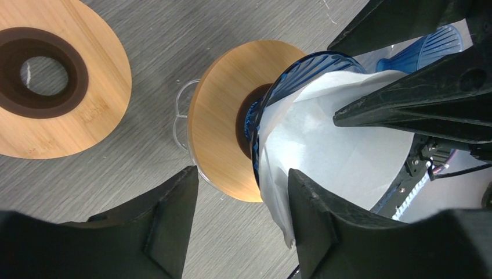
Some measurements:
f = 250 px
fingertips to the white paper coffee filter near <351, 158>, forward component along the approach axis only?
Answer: 0.8 centimetres
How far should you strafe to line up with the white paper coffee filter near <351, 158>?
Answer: Right by 6.7 centimetres
